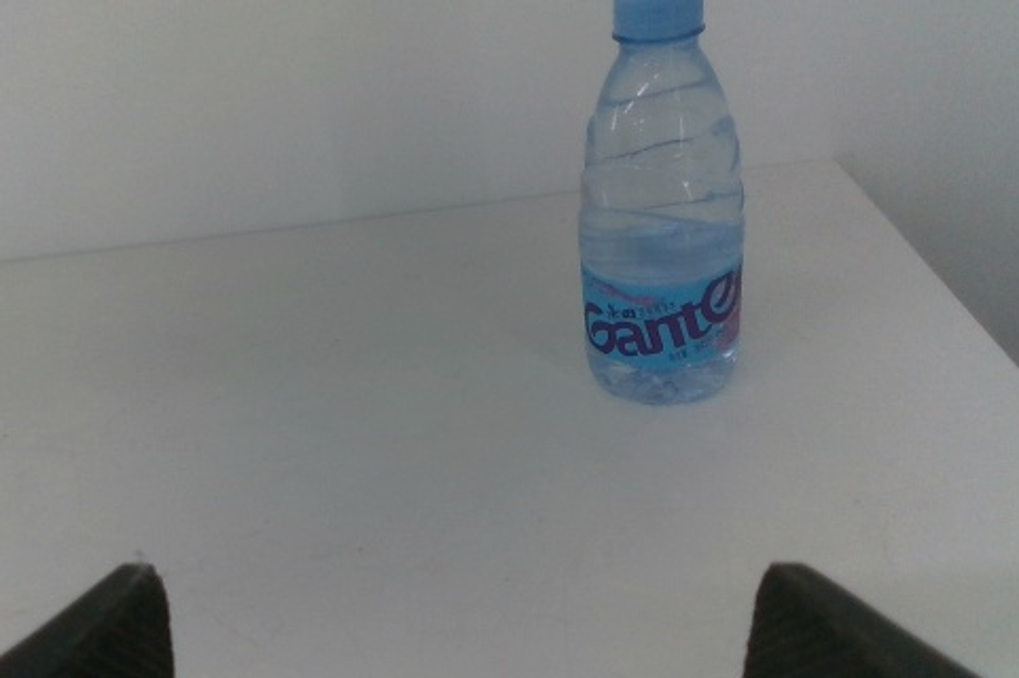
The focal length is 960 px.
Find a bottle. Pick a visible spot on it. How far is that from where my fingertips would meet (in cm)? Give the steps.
Where the fingertips would meet: at (451, 644), depth: about 11.9 cm
Bottle: at (664, 223), depth: about 36.7 cm
Ahead = object depth - fingertip depth = 36.7 - 11.9 = 24.8 cm
Right of the fingertips: about 9.7 cm
Down from the fingertips: about -9.4 cm
Distance = sqrt(ahead^2 + right^2 + down^2) = sqrt(24.8^2 + 9.7^2 + (-9.4)^2) = 28.2 cm
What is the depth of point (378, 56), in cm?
57.4
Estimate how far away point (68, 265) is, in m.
0.641
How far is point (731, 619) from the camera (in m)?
0.305
